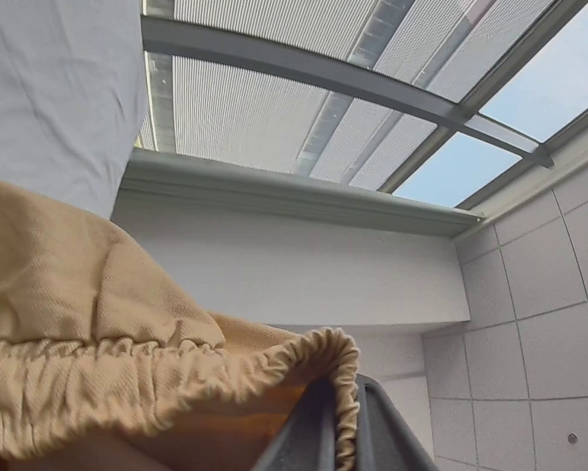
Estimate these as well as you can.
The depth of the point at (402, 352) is 2.75 metres.
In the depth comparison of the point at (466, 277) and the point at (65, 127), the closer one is the point at (65, 127).
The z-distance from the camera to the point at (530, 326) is 1.80 metres.
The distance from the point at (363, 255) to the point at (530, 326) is 1.39 metres.
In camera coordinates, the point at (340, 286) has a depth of 2.17 metres.
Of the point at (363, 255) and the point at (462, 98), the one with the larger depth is the point at (363, 255).
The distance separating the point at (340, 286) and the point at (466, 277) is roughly 1.24 metres.
